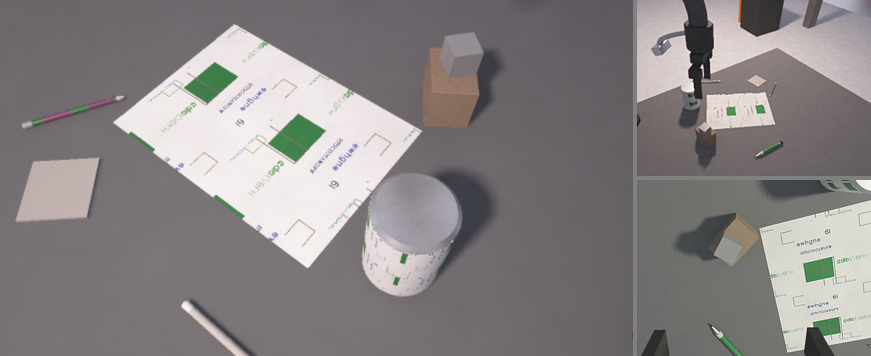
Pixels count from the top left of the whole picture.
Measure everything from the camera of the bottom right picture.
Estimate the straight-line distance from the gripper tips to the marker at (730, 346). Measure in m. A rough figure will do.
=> 0.35 m.
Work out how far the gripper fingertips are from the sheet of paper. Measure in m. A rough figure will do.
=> 0.33 m.
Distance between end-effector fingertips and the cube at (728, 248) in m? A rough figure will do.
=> 0.18 m.
